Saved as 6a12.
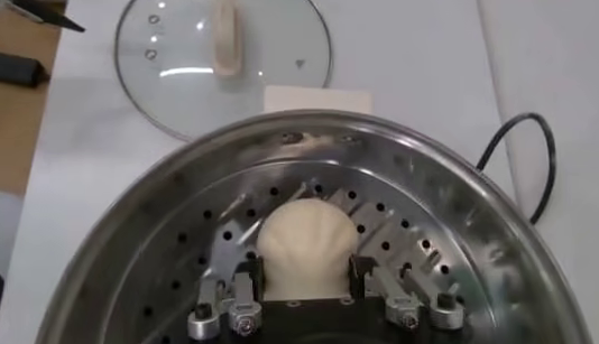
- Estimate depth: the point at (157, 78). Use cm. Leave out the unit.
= 45.5
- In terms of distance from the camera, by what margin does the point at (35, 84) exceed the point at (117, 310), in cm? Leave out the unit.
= 96.7
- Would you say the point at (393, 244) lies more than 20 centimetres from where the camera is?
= Yep
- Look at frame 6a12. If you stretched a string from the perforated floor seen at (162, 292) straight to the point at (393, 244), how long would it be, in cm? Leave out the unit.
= 17.4
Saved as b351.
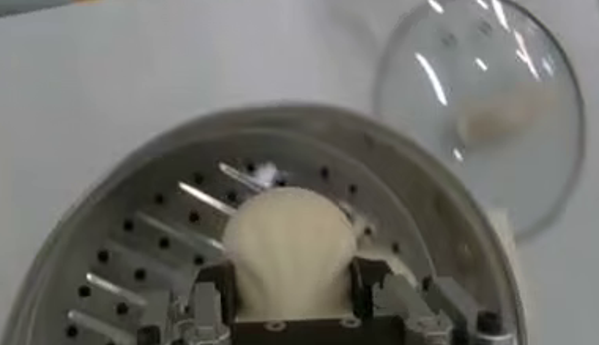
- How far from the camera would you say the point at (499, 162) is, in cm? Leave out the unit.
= 58.4
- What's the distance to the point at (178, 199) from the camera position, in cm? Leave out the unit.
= 32.5
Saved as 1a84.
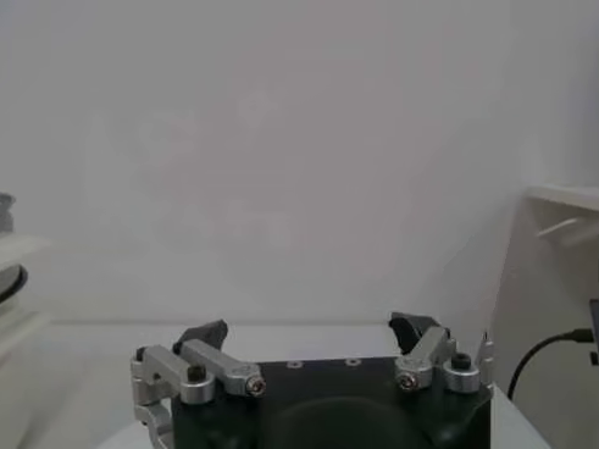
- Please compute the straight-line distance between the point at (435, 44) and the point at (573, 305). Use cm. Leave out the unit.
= 39.7
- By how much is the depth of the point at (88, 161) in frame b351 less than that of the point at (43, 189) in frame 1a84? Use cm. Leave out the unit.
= 13.8
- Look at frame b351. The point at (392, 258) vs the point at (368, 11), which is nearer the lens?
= point at (392, 258)
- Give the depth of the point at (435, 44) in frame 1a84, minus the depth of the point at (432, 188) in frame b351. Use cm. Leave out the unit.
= 21.4
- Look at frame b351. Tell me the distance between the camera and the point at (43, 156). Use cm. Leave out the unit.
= 43.4
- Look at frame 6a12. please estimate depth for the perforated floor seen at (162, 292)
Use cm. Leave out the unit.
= 24.8
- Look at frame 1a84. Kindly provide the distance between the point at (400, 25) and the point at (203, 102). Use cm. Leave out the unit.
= 28.6
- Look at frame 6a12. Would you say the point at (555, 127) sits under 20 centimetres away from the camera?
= Nope
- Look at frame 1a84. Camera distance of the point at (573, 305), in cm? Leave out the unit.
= 54.5
